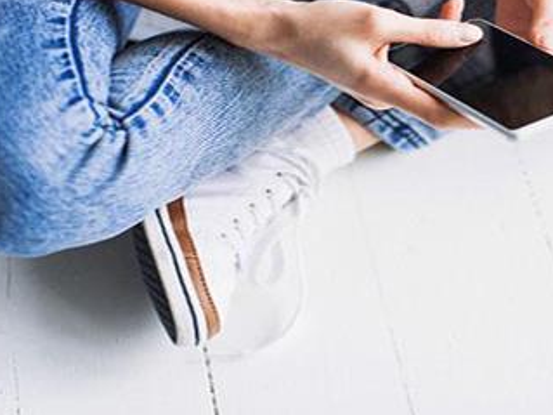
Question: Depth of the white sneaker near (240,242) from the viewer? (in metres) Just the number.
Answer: 1.286

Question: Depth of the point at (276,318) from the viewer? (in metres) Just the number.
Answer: 1.288

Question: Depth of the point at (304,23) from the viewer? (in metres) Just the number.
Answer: 1.173

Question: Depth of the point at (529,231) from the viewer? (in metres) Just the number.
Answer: 1.352

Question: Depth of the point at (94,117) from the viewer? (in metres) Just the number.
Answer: 1.151

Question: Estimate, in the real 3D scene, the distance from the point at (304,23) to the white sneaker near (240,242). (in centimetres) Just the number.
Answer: 19.4

